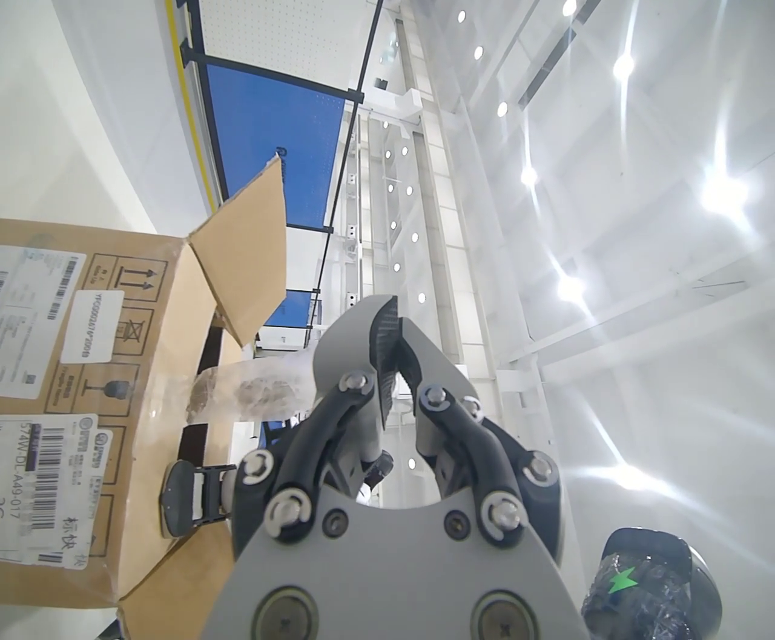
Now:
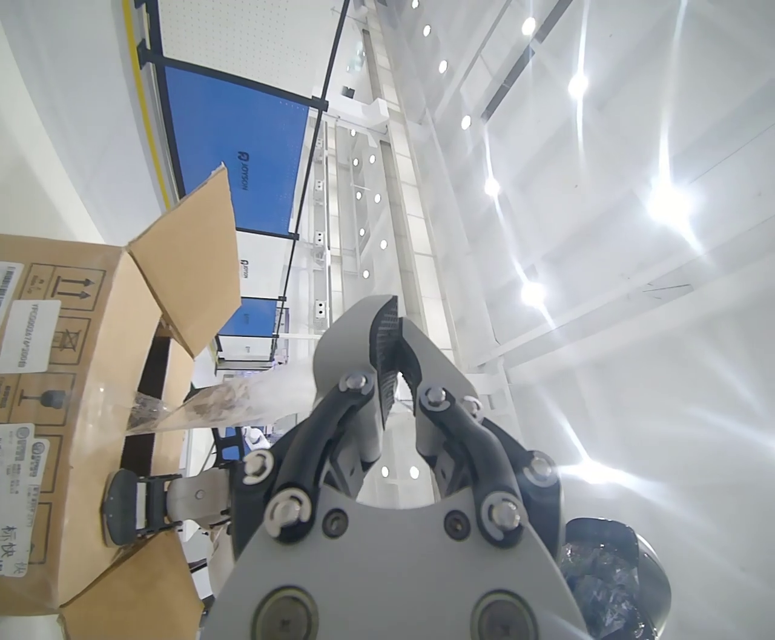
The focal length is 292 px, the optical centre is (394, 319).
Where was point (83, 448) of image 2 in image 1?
[145, 439]
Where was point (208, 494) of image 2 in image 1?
hidden
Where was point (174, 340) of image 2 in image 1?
[226, 331]
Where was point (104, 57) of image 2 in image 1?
[149, 56]
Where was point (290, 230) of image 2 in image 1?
[325, 224]
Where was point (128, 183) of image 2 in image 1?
[173, 179]
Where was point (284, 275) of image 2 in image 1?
[318, 268]
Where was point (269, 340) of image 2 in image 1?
[303, 331]
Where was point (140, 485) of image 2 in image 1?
[197, 475]
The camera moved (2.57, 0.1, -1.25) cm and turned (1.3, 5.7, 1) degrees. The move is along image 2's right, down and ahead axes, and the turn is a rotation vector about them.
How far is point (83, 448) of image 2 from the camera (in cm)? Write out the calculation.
In image 1: (145, 439)
Lens distortion: too large to triangulate
Depth ≈ 16.8 cm
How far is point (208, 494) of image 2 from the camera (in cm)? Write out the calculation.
In image 1: hidden, so can't triangulate
Depth ≈ 25.9 cm
